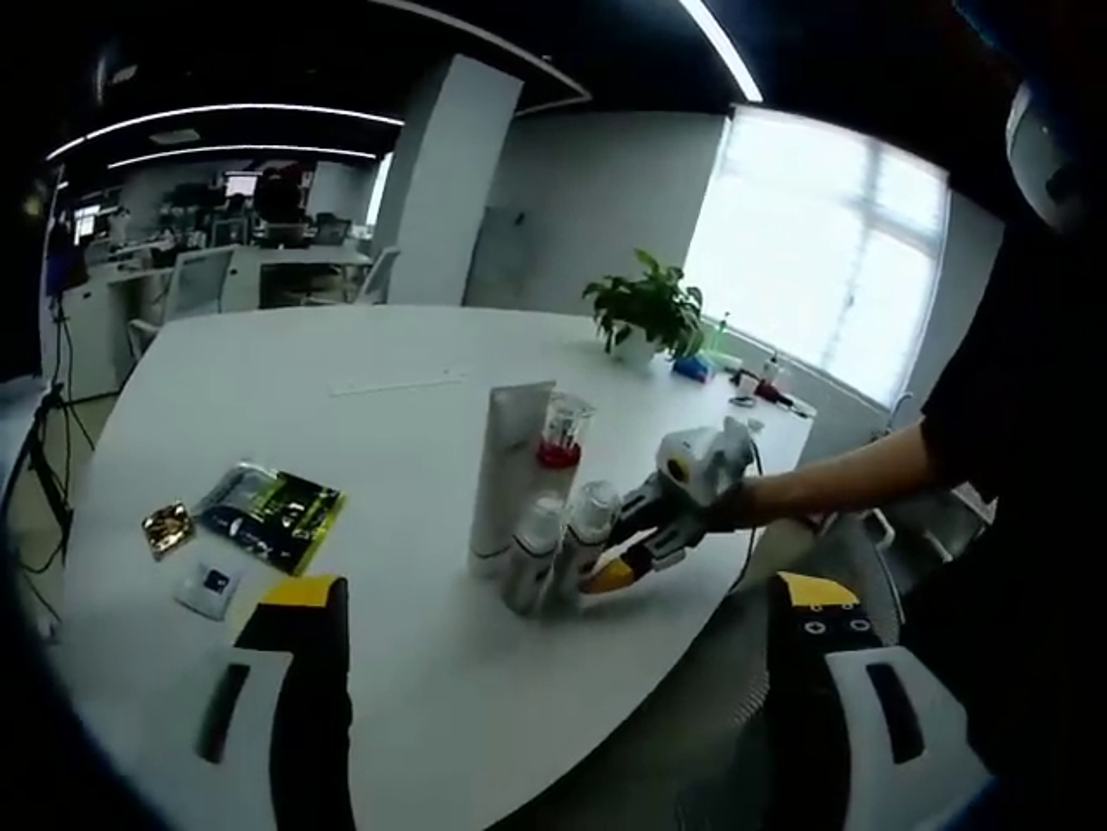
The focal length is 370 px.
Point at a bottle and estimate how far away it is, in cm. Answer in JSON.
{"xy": [537, 541], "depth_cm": 24.7}
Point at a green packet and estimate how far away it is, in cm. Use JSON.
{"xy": [279, 515], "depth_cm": 27.4}
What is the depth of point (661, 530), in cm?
32.5
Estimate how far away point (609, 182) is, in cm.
272.9
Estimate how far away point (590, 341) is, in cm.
129.0
